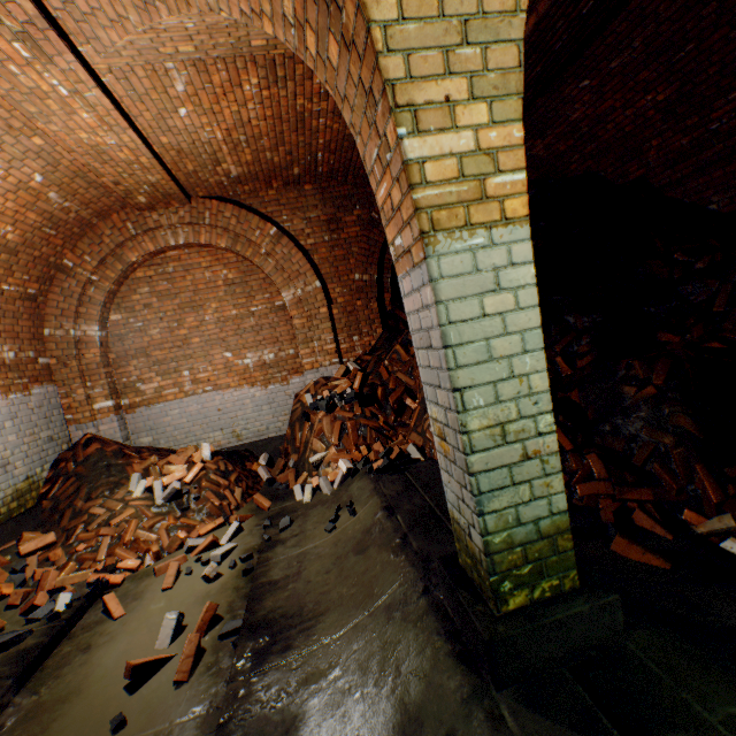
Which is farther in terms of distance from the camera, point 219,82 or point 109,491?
point 109,491

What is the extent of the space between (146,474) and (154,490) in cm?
68

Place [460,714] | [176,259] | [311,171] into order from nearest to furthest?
[460,714]
[311,171]
[176,259]

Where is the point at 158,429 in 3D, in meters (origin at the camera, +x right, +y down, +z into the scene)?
(-3.74, 1.10, 6.55)

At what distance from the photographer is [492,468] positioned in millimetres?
1582

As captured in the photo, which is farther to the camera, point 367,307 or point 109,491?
point 367,307

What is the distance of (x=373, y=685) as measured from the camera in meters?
1.89

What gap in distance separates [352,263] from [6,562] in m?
6.03

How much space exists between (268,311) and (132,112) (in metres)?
3.38

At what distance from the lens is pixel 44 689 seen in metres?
2.67

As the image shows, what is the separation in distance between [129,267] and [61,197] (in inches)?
54.3

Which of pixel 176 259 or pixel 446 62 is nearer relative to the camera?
pixel 446 62

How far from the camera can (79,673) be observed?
2756 millimetres

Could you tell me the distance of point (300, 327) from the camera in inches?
260

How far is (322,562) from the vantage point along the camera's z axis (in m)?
3.20

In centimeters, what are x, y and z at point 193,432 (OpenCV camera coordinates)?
(-315, 117, 665)

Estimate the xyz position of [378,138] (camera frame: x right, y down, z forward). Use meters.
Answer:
(0.05, -1.00, 1.60)

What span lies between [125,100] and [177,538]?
4805mm

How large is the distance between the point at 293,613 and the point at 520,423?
89.3 inches

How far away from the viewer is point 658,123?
482 cm

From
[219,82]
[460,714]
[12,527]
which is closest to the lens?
[460,714]

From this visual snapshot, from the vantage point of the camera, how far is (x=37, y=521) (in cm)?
486

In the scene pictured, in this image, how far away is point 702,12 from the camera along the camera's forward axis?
144 inches
